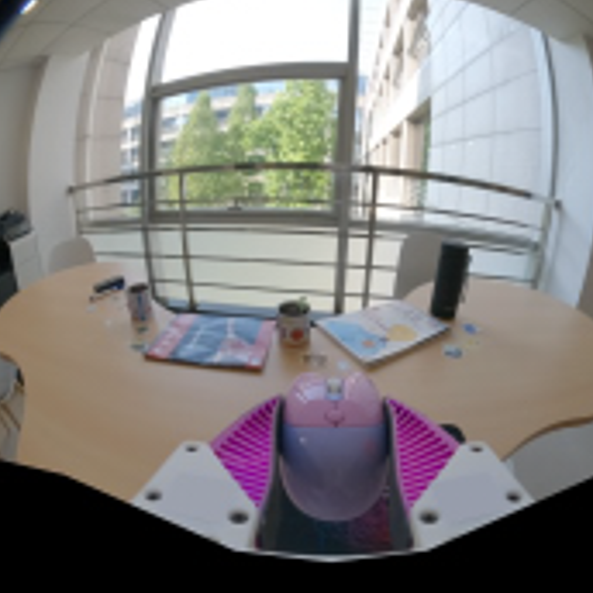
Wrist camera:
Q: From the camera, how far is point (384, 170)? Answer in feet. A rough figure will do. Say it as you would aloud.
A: five feet
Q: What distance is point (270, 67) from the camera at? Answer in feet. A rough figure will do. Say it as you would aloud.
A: five feet
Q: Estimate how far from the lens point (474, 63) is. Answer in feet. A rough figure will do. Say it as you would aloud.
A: five feet
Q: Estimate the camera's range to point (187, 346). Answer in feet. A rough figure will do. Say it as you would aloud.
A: two feet
